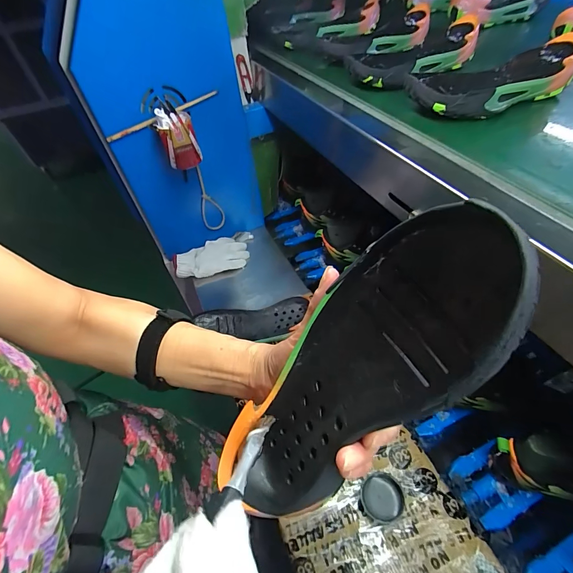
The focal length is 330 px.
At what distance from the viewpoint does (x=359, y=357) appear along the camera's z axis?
209mm

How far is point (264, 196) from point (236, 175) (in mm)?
128

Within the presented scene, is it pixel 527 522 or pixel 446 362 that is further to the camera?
pixel 527 522

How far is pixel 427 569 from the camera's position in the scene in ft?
1.395

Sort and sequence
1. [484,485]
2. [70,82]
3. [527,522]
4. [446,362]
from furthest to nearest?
[527,522] > [70,82] > [484,485] > [446,362]

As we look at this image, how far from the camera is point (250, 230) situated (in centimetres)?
90.9

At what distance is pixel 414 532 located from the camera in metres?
0.450

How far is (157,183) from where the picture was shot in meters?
0.792

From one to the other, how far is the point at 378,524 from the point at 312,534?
9.4 cm

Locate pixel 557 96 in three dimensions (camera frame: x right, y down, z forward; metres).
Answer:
(0.365, -0.255, 0.440)

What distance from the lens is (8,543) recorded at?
154mm

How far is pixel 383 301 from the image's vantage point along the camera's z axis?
200 millimetres

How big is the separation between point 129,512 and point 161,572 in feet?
0.480

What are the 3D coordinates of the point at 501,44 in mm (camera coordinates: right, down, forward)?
(457, -514, 696)

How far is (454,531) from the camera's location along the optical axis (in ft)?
1.462

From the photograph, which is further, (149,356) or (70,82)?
(70,82)

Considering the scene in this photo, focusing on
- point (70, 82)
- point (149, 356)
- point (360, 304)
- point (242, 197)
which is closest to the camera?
point (360, 304)

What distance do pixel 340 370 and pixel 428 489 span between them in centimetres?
39.6

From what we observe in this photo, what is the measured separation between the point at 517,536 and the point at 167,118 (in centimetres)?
103.3

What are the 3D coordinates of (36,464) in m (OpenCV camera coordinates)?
(-0.135, 0.097, 0.177)

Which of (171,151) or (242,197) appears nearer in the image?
(171,151)

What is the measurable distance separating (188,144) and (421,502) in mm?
719

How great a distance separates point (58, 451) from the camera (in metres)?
0.201
